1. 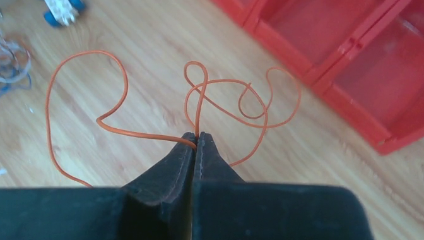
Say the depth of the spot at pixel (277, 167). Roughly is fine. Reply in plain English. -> 371 mm, roughly.
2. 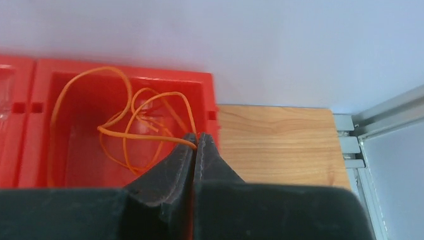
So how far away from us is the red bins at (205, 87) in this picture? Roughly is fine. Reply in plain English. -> Roughly 202 mm from the viewpoint.
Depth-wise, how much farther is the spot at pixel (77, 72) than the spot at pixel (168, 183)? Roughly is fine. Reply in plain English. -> Estimated 96 mm.
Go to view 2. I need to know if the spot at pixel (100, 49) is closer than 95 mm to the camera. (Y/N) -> N
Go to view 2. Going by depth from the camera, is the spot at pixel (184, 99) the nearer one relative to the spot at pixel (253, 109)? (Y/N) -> Y
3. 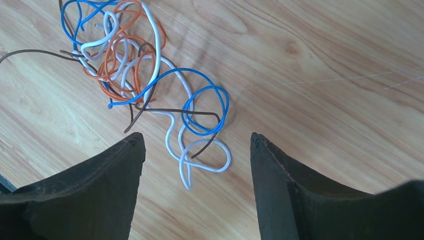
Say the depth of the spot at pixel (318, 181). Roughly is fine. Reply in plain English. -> I'd estimate 82 mm.
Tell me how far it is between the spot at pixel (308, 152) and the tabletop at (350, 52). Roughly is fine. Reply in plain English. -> I'd say 74 mm.
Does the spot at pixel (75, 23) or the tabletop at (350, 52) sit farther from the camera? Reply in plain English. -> The spot at pixel (75, 23) is the more distant one.
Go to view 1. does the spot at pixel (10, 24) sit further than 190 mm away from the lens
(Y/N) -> Y
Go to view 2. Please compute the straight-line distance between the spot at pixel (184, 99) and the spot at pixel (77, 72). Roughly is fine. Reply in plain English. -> I get 79 mm.
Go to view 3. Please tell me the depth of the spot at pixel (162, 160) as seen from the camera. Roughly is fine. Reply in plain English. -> About 253 mm.
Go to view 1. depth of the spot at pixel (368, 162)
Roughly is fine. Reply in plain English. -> 362 mm.
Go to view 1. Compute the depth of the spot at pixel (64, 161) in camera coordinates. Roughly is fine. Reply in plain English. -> Roughly 400 mm.
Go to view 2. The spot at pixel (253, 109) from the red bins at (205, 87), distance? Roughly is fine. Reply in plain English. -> Estimated: 115 mm.
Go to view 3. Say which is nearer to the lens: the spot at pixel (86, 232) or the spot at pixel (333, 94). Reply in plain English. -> That would be the spot at pixel (86, 232).
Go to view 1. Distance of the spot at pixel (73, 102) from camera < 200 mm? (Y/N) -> N
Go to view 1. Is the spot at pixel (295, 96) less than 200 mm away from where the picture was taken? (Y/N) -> N
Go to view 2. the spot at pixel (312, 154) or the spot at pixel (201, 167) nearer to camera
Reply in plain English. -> The nearer one is the spot at pixel (201, 167).
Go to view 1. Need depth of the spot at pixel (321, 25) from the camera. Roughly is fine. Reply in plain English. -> That's 387 mm.
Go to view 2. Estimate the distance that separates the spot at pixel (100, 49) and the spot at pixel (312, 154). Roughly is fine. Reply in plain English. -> Roughly 247 mm in a straight line.
